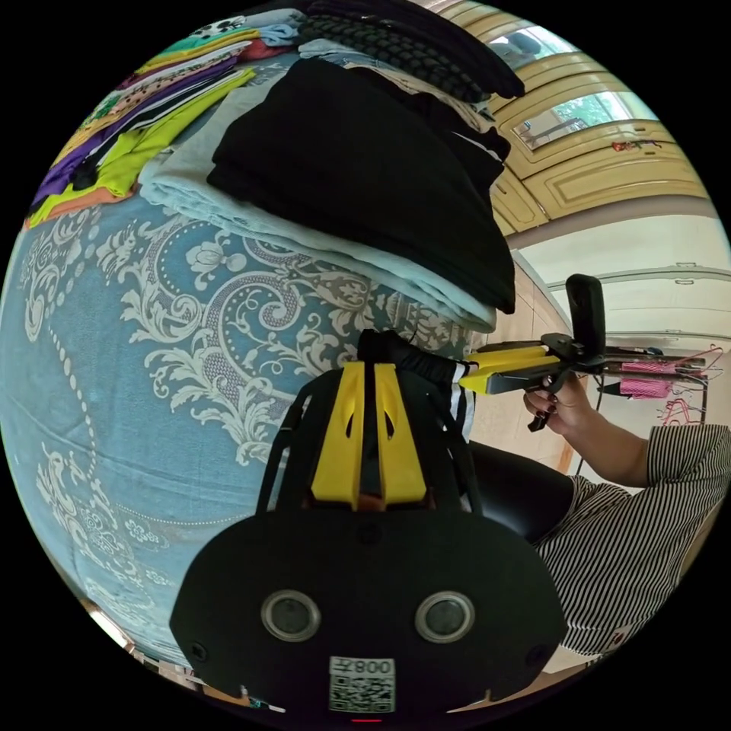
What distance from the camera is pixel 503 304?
28.6 cm

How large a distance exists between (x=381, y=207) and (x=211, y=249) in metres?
0.201

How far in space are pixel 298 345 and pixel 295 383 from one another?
0.045 metres

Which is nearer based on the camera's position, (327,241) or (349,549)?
(349,549)

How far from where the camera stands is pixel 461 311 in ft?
1.020

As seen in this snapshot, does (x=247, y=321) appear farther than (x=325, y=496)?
Yes

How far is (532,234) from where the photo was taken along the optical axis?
3.841ft

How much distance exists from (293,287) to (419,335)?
7.21 inches

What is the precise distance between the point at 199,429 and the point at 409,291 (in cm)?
32.5

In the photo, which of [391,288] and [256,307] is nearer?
[256,307]

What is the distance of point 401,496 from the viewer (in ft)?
0.204

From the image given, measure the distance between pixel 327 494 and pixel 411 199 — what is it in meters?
0.277

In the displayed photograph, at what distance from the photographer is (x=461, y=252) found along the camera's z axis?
226 mm

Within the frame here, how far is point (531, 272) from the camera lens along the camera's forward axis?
61.76 inches

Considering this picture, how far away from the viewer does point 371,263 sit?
9.25 inches

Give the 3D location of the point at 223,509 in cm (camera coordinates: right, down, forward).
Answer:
(-19.3, 18.3, 21.2)

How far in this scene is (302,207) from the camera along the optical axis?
162 mm

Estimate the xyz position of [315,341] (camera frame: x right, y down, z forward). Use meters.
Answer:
(-0.062, -0.037, 0.250)

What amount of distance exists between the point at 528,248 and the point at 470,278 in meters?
1.778

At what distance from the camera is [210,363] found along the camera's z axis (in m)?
0.203

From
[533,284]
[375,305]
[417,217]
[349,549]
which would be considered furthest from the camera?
[533,284]

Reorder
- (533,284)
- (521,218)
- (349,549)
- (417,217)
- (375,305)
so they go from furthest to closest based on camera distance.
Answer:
(533,284), (521,218), (375,305), (417,217), (349,549)

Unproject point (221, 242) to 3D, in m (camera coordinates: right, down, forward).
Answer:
(-0.174, -0.154, 0.190)
